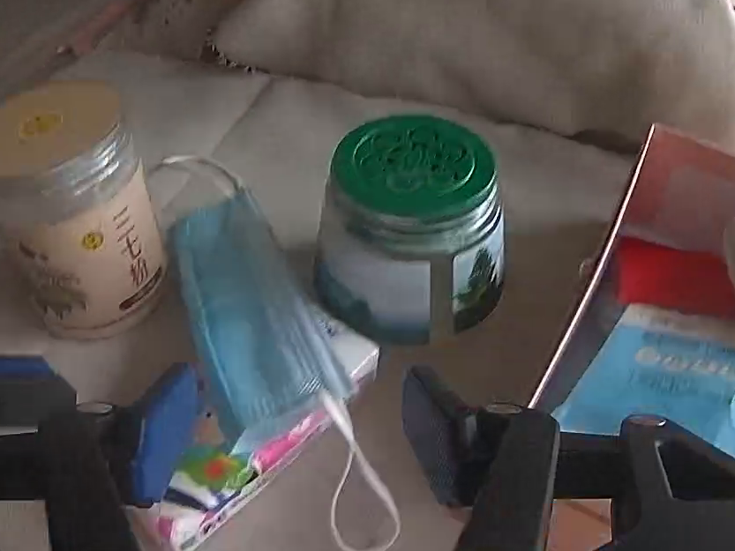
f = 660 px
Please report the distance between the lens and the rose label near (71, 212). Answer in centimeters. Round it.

25 cm.

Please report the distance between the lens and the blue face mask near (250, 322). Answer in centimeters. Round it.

26 cm.

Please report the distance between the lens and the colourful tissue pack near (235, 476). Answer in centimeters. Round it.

22 cm.

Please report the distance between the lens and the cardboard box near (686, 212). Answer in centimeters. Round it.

30 cm.

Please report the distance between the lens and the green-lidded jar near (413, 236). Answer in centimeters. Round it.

24 cm.

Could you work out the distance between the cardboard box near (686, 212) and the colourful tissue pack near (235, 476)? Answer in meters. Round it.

Roughly 0.25 m.

